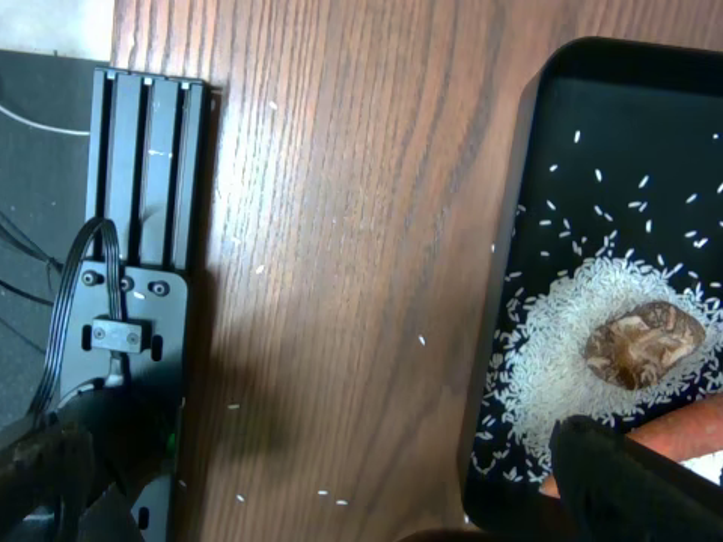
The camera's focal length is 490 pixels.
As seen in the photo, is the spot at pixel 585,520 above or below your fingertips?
The spot at pixel 585,520 appears below the fingertips in the photo.
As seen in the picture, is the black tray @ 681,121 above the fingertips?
Yes.
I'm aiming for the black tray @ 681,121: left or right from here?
To center on the black tray @ 681,121, the arm must translate right.
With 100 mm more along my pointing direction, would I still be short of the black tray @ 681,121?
yes
